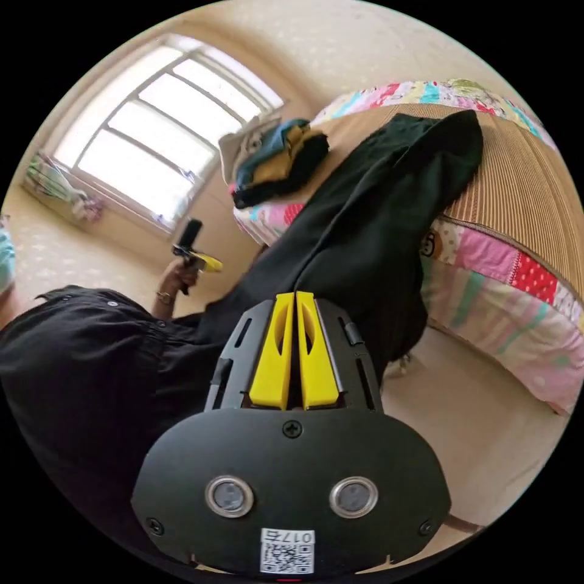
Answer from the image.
Input: distance from the spot at pixel (300, 154) to the spot at pixel (421, 358)? I need it in cm.
Output: 93.9 centimeters
Input: From where the camera stands, is the spot at pixel (171, 176) or the spot at pixel (417, 425) closer?
Output: The spot at pixel (417, 425)
Input: is the spot at pixel (421, 358) closer than 100 centimeters to the camera
Reply YES or NO.
Output: YES
Input: Estimate how far from the lens the spot at pixel (274, 221) is. I need it in cm.
Output: 64.5 centimeters
Input: Is the spot at pixel (218, 184) nearer the camera than the spot at pixel (300, 154), or is it the reverse?
Output: The spot at pixel (300, 154)
